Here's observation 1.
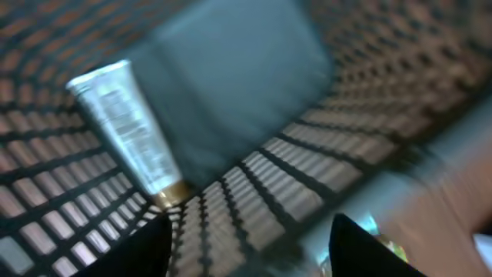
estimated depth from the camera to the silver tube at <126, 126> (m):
0.324
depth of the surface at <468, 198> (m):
0.482
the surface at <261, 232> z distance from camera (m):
0.197
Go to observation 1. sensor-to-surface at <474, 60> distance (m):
0.220
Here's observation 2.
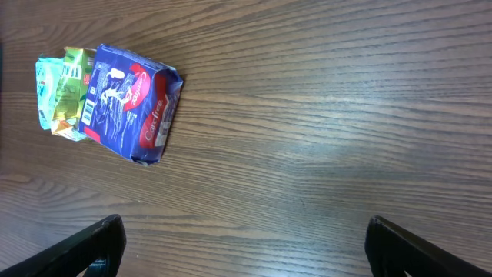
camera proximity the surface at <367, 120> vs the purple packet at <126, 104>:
surface at <367, 120>
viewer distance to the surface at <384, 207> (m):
0.254
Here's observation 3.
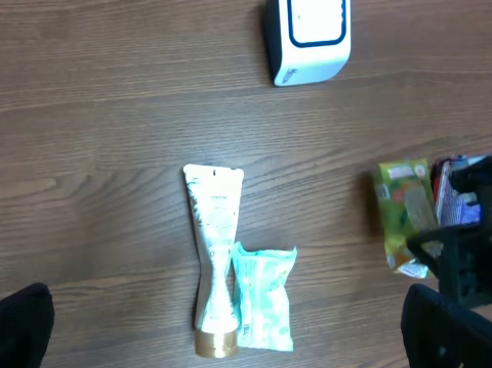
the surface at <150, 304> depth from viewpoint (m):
0.386
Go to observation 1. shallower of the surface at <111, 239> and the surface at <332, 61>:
surface at <111, 239>
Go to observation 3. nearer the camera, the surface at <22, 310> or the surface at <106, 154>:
surface at <22, 310>
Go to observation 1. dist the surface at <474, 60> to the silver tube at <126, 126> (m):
0.378
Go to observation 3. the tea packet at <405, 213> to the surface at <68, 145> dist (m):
0.405
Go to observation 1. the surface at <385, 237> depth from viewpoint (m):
0.461
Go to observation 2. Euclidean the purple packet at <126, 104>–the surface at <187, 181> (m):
0.126
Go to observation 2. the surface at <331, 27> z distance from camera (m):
0.275
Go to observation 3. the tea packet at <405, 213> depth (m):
0.402
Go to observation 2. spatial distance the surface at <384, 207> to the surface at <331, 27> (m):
0.201
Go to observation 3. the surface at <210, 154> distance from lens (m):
0.419
